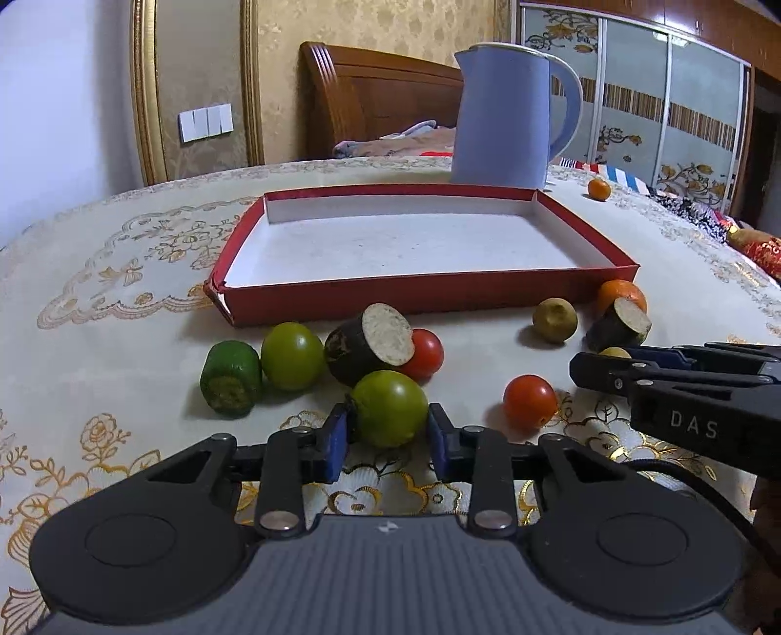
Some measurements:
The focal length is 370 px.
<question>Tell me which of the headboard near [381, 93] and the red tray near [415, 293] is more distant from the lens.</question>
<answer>the headboard</answer>
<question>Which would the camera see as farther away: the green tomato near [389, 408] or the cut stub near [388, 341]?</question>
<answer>the cut stub</answer>
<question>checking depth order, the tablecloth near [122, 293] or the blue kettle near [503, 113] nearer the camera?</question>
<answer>the tablecloth</answer>
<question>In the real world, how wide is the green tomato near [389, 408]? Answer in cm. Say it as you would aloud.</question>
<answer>three centimetres</answer>
